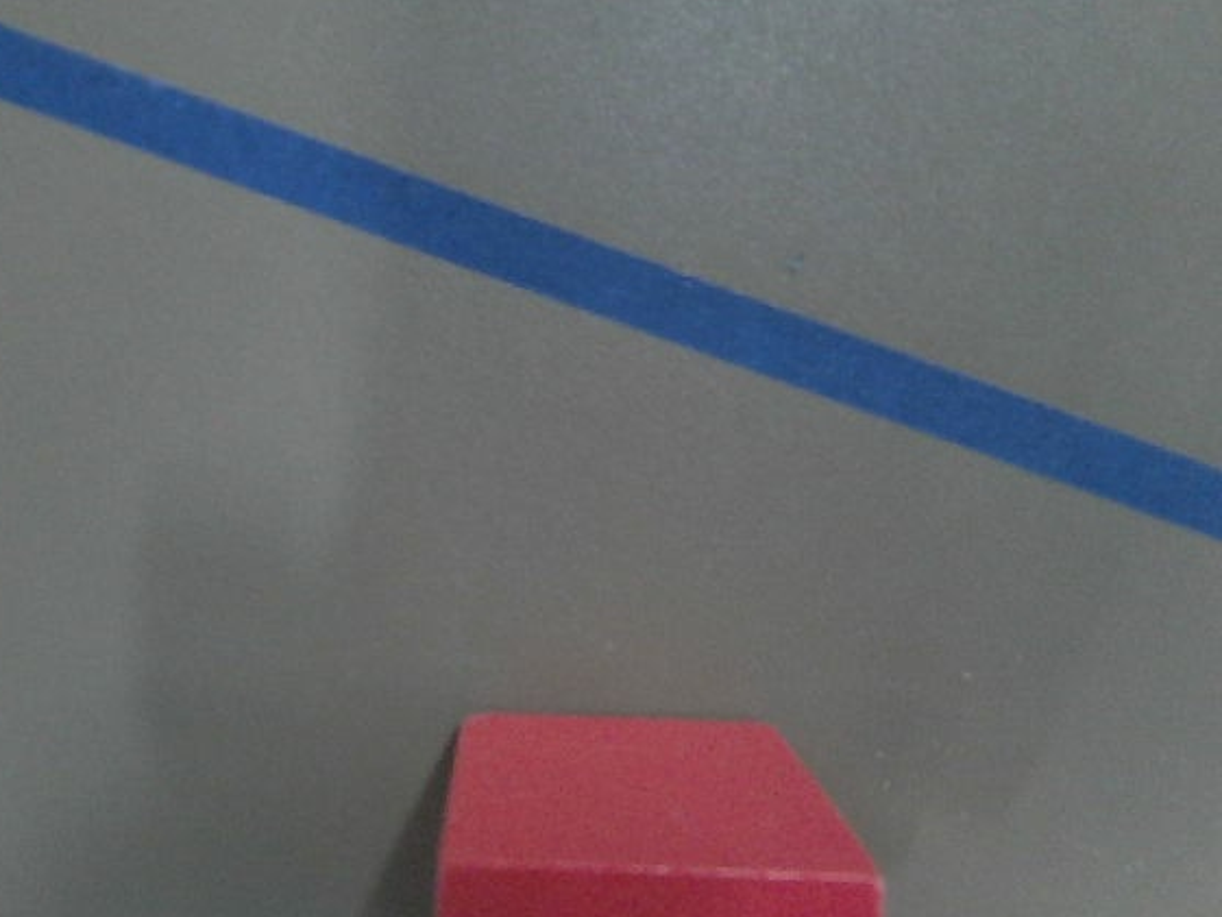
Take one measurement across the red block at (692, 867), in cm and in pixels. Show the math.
Actual size ≈ 4.8 cm
Edges: (441, 867), (874, 867)
Size in pixels = 874 - 441 = 433 px
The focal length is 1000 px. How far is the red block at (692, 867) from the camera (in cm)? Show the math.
Distance from the camera = focal length · actual size / size in pixels = 1000 · 4.8 / 433 = 11.1 cm
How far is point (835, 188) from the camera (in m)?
0.15
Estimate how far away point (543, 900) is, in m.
0.11
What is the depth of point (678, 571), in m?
0.16
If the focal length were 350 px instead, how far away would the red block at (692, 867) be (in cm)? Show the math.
Distance from the camera = focal length · actual size / size in pixels = 350 · 4.8 / 433 = 3.9 cm
